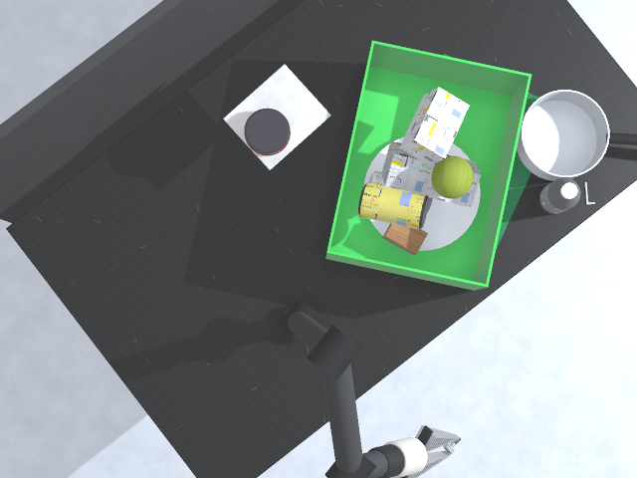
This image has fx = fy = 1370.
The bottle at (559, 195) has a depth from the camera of 259 cm.
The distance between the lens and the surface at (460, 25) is 275 cm.
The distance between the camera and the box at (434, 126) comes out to 250 cm.
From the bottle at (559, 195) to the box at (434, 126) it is 29 cm.
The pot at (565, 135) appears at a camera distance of 273 cm.
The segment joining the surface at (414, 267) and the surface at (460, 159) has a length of 29 cm.
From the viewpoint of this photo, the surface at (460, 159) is 251 cm away.
